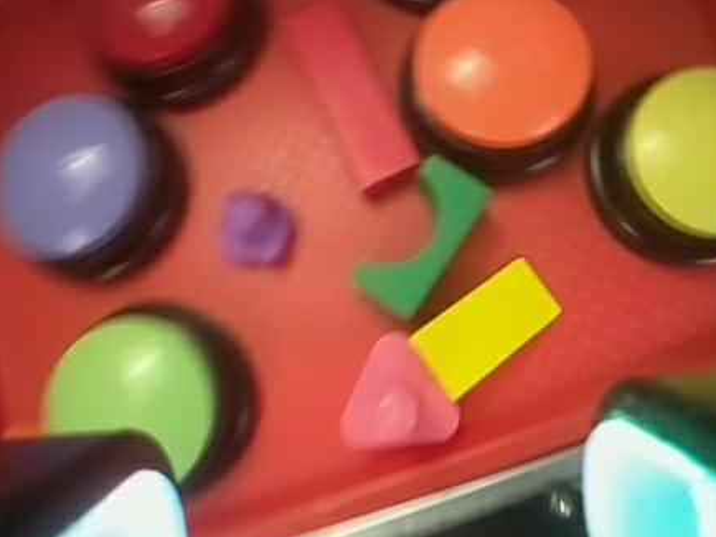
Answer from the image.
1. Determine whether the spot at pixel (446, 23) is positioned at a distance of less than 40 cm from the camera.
Yes.
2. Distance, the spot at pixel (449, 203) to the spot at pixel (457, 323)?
4.8 cm.
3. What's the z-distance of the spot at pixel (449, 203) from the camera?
21.4 cm.
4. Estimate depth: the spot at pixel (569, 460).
21.3 cm.
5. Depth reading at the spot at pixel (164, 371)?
21.3 cm.
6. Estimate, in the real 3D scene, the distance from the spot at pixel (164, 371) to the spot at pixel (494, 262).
14.3 cm.
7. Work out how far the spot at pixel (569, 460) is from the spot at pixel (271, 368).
13.1 cm.
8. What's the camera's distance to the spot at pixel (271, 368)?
24.1 cm.
